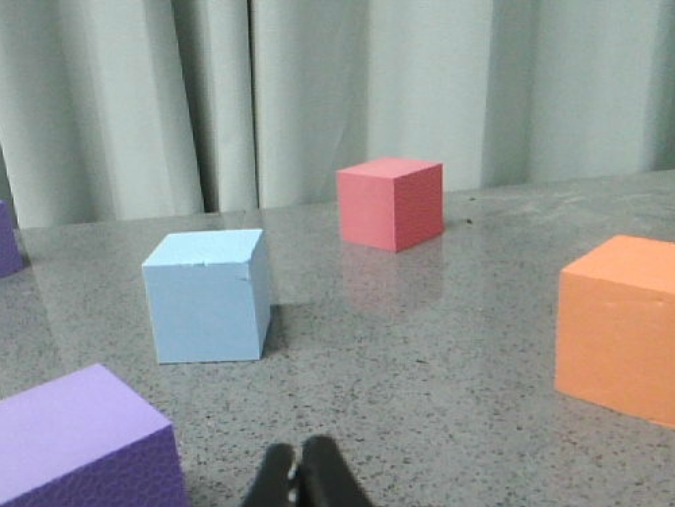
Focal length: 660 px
From the camera's view, to reach the purple cube located at <64, 473>, which way must the pink cube located at <390, 196> travel horizontally?
left

The purple cube located at <64, 473> is the goal; which way does the pink cube located at <390, 196> move relative to the camera: farther or closer?
closer

Image-space vertical direction needed to move the orange cube located at <643, 303> onto the purple cube located at <64, 473>: up or down?
down

In the photo, is the purple cube located at <64, 473> further right or further left than the orange cube located at <643, 303>?
left

Would you say the pink cube located at <390, 196> is narrower than 200 mm? Write 1 for yes and 0 for no.
1

The pink cube located at <390, 196> stays put; to reach it, must the orange cube located at <643, 303> move farther from the camera or closer to it?
farther

Say whether the orange cube located at <643, 303> appears up or down from the pink cube located at <390, 196> in the image.
down

